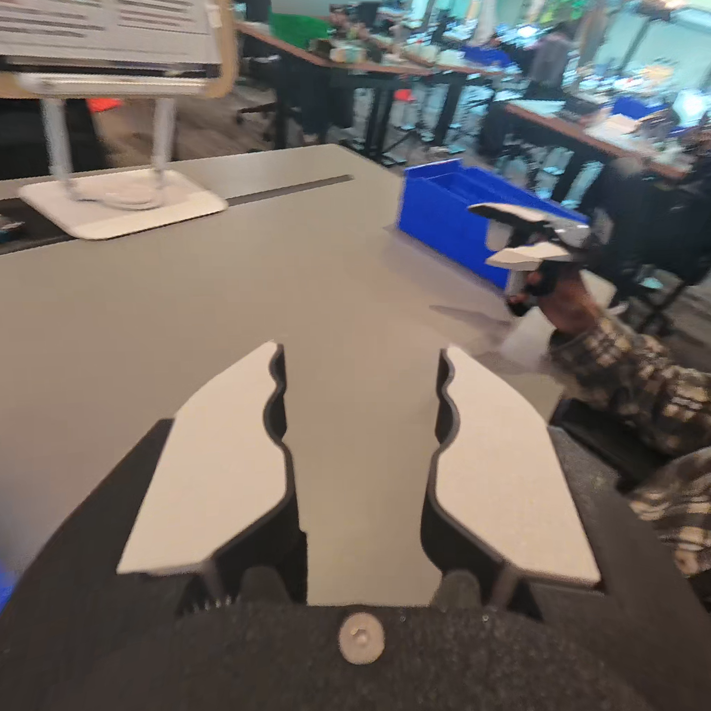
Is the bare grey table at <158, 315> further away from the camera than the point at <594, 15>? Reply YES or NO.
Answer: NO
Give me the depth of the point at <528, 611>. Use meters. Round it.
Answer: 0.06 m
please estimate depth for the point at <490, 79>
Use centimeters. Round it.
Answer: 391 cm
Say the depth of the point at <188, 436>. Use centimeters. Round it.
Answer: 9 cm
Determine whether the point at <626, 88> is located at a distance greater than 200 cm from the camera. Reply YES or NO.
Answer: YES
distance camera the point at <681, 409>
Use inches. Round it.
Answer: 18 in
